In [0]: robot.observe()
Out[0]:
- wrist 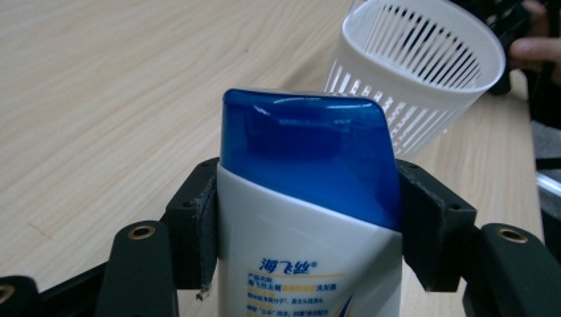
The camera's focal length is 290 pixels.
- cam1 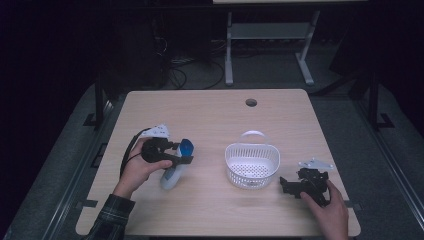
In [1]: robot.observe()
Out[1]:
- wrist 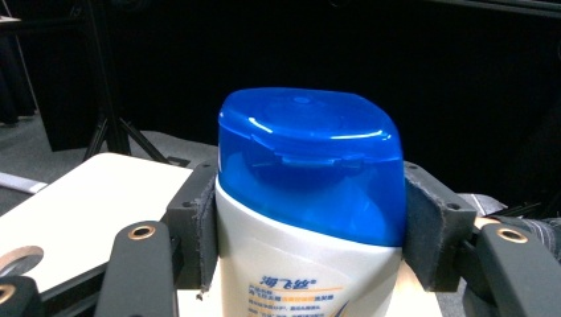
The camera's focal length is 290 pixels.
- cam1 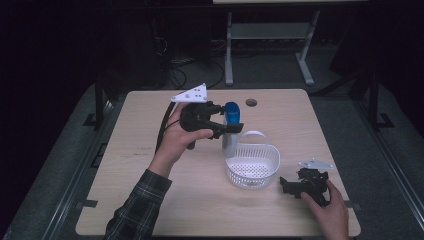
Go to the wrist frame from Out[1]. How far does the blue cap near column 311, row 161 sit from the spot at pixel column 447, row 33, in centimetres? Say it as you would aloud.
One hundred nine centimetres
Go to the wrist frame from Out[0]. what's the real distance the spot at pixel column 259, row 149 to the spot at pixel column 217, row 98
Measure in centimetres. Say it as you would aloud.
Twenty-two centimetres
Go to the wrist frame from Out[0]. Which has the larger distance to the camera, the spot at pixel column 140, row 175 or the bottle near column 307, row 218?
The spot at pixel column 140, row 175
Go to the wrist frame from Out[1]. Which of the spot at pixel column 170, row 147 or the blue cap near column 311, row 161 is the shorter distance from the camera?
The blue cap near column 311, row 161
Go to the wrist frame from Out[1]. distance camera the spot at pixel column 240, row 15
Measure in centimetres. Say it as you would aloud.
One hundred five centimetres
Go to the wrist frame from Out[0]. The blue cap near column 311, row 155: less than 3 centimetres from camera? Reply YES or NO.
NO
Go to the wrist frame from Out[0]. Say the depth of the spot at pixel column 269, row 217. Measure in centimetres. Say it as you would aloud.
Seven centimetres
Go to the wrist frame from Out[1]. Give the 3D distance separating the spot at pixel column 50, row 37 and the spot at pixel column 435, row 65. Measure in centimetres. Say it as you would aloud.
One hundred forty-nine centimetres
